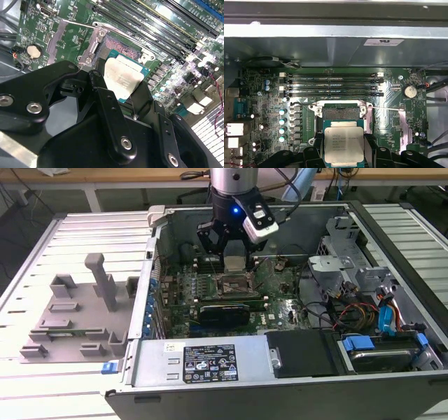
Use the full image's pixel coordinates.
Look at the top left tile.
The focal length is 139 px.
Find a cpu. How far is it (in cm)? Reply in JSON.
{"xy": [122, 80], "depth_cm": 15.0}
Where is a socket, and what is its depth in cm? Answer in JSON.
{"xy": [120, 47], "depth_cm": 20.1}
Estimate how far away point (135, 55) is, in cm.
20.6
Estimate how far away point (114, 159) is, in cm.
6.0
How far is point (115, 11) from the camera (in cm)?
17.7
